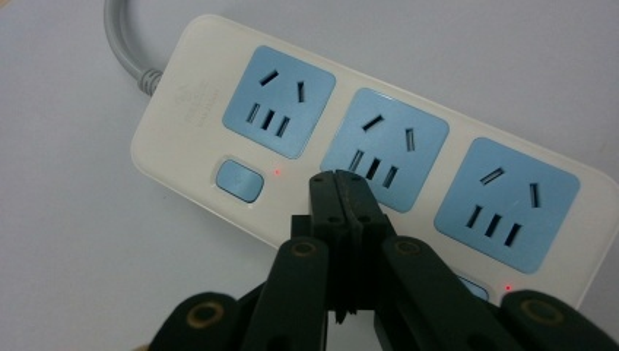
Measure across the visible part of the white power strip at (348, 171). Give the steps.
Actual size ~ 16.4 cm
Edge pixels: (155, 94), (597, 271)
Size in pixels = sqrt((597 - 155)**2 + (271 - 94)**2) = 476 px
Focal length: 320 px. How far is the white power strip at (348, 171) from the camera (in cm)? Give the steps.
Distance = focal length * actual size / size in pixels = 320 * 16.4 / 476 = 11.0 cm
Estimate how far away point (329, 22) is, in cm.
14.7
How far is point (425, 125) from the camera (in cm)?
10.6
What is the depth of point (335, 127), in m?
0.111
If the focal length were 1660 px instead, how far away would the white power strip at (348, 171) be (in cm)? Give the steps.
Distance = focal length * actual size / size in pixels = 1660 * 16.4 / 476 = 57.2 cm
